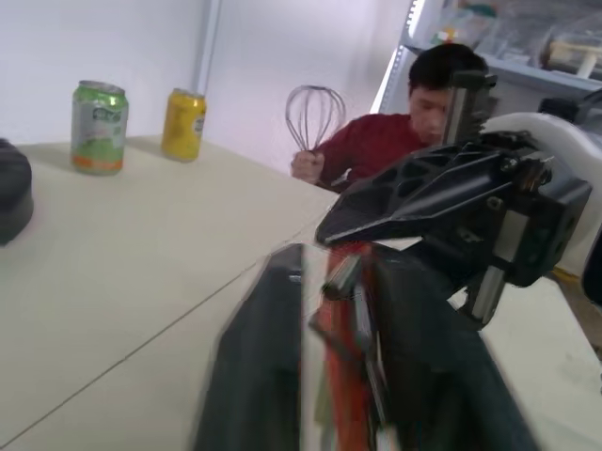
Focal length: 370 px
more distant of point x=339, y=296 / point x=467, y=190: point x=467, y=190
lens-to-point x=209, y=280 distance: 340 mm
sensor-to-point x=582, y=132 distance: 133 mm
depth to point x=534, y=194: 114 mm
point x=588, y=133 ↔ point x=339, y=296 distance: 127 mm
